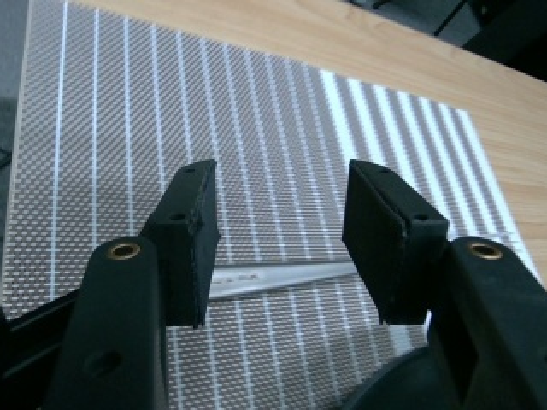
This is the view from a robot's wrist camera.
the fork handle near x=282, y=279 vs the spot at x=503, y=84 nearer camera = the fork handle near x=282, y=279
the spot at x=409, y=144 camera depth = 24.6 centimetres
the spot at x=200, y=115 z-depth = 17.2 centimetres
